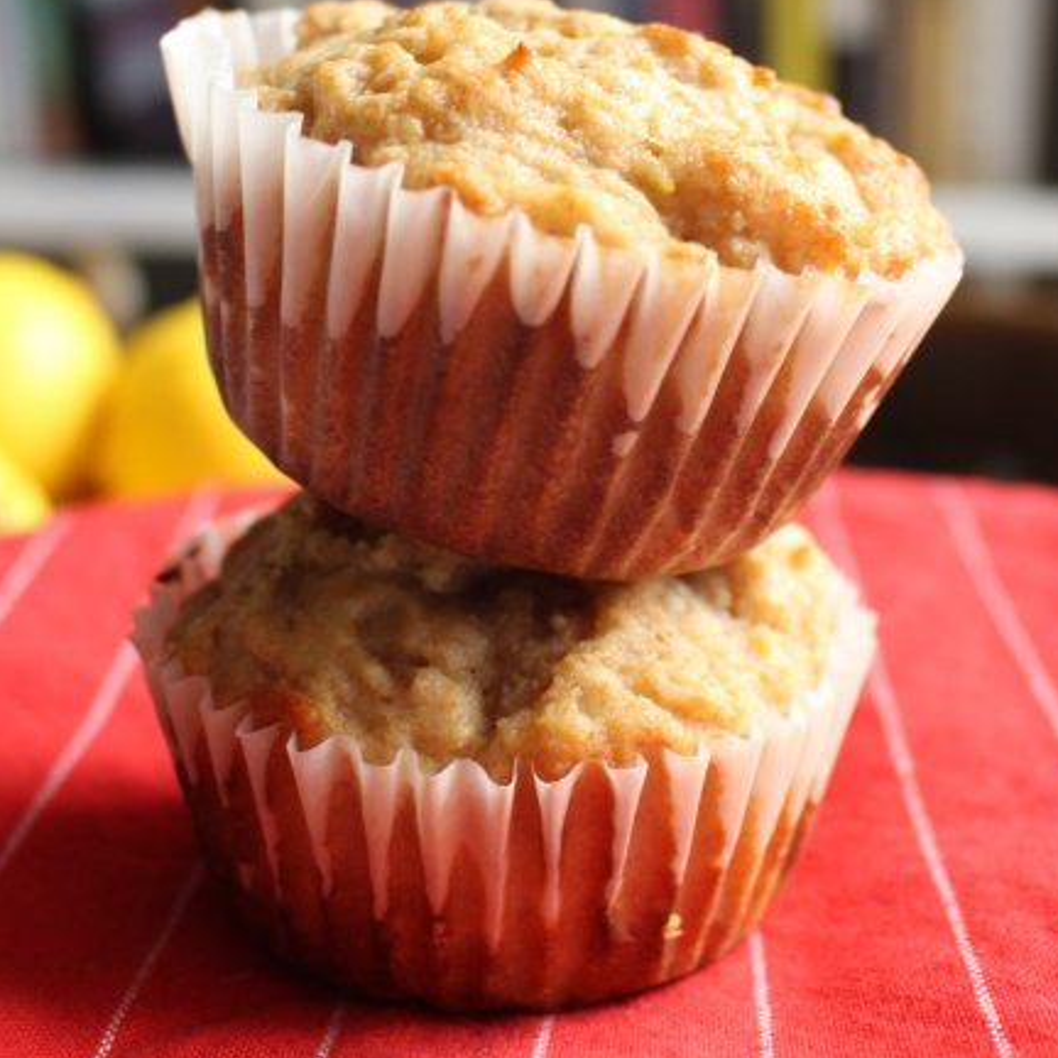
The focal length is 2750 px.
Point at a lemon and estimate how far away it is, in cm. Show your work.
Location: (172, 415)
Endpoints: (157, 314), (182, 488)
Span in pixels = sqrt((182 - 157)**2 + (488 - 314)**2) = 176 px
Actual span ~ 6.3 cm
Depth = focal length * actual span / span in pixels = 2750 * 6.3 / 176 = 98.4 cm
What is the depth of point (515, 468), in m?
0.560
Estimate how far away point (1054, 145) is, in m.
1.509
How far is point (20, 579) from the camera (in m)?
0.776
